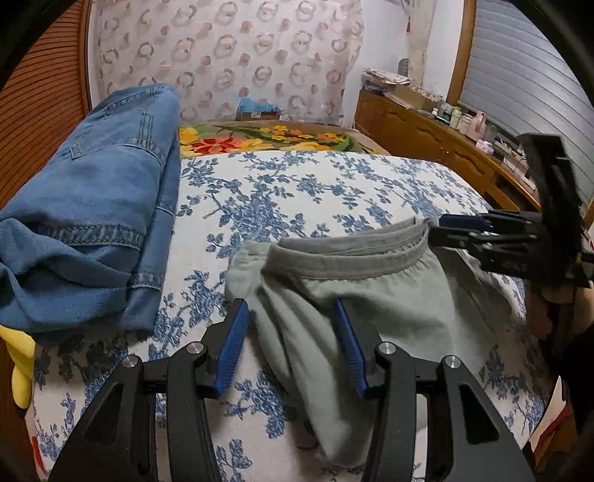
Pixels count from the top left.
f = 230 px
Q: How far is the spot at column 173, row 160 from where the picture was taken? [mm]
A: 200 mm
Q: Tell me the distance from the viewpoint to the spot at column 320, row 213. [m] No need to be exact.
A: 0.22 m
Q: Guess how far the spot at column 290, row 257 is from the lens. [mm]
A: 116 mm
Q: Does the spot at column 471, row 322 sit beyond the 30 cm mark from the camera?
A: no
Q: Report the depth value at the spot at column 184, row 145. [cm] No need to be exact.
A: 92 cm
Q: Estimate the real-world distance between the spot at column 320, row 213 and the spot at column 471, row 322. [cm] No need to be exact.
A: 17 cm
